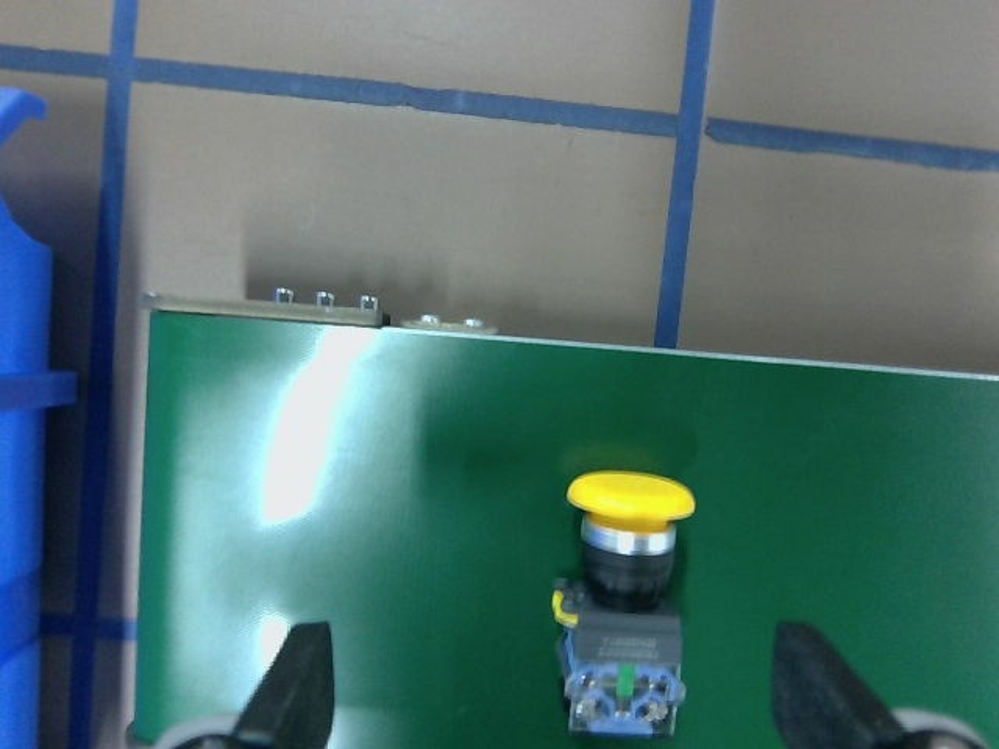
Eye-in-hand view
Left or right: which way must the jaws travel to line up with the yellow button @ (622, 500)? right
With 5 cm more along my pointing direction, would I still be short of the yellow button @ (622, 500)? Yep
